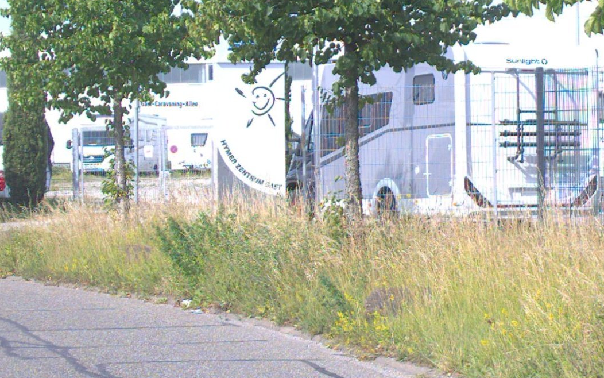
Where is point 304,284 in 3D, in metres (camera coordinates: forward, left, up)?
(16.32, -0.02, -0.79)

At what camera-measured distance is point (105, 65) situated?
2454 cm

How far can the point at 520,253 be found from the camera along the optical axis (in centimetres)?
1249

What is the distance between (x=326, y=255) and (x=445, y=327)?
12.8 feet

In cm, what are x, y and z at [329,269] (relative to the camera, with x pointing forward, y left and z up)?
(1630, -22, -66)

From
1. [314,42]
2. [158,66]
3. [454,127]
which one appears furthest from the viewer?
[454,127]

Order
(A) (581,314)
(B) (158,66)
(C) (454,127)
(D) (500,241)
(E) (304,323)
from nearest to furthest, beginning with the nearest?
(A) (581,314)
(D) (500,241)
(E) (304,323)
(B) (158,66)
(C) (454,127)

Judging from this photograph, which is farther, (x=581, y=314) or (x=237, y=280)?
(x=237, y=280)

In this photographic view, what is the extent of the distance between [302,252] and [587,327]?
6.28 meters

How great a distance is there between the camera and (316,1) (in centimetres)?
1729

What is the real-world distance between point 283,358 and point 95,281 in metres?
8.72

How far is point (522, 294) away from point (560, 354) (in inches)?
70.7

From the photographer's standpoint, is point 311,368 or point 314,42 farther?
point 314,42

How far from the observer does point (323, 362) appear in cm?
1315

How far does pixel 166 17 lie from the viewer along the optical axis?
23631 millimetres

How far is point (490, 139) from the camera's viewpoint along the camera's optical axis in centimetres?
2711

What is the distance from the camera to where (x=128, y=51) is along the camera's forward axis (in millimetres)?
23965

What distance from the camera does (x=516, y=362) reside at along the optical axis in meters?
11.7

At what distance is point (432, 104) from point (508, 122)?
152 centimetres

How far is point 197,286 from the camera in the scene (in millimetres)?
19146

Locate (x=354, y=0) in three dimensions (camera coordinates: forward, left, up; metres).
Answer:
(16.81, -0.45, 1.60)

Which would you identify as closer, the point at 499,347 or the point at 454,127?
the point at 499,347

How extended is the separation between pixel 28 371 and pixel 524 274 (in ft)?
10.6
